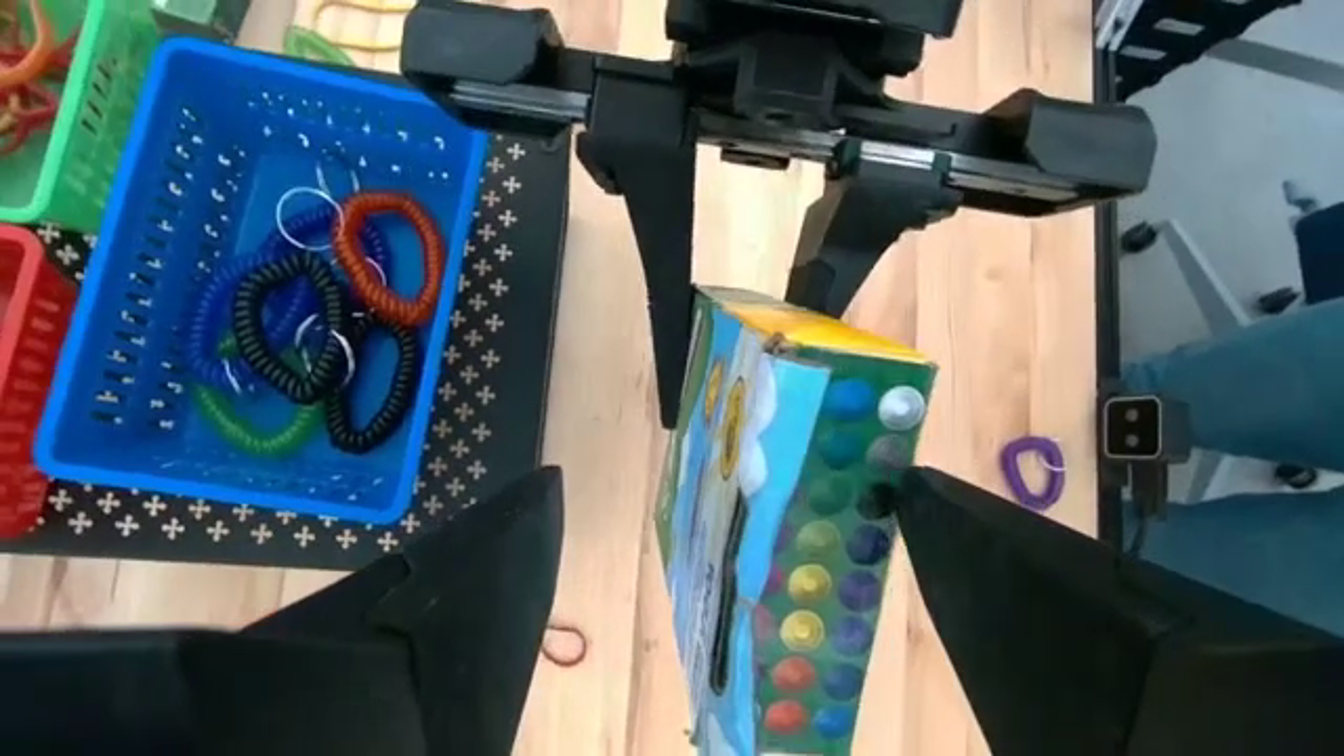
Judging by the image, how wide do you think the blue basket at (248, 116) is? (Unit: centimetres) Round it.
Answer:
11 cm
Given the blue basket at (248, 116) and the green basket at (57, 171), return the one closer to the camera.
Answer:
The green basket
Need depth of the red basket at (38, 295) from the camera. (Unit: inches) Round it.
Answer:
9 in
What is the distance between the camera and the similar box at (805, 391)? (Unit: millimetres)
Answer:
94 mm
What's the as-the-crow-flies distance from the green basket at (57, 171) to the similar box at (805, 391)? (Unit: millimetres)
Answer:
264 mm
